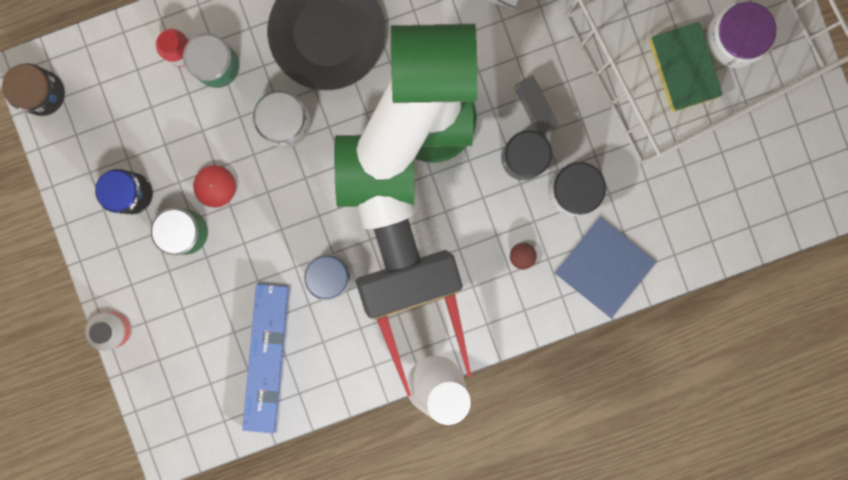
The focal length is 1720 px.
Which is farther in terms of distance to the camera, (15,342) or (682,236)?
(15,342)

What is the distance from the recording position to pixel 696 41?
2.455 m

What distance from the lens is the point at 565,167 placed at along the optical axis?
238.5 cm

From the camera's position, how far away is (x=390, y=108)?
214.9 cm

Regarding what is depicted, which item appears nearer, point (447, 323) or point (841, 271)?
point (447, 323)

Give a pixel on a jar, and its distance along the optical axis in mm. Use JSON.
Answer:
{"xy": [123, 192], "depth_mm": 2352}

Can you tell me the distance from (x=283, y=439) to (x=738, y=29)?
2.865 ft

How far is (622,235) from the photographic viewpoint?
2486mm

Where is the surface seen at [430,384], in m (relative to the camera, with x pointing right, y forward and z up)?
(0.009, 2.306, -0.194)

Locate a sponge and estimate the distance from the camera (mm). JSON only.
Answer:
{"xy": [685, 67], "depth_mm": 2455}

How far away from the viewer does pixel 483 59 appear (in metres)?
2.493

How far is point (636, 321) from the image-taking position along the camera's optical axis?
3296 millimetres

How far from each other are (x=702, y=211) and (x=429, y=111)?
1.805 ft

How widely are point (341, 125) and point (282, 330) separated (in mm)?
309

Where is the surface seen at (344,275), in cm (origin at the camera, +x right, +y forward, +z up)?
(-10.9, 234.6, -4.9)

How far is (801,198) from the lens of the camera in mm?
2493

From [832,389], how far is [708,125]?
39.34 inches

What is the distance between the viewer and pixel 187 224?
7.776 ft
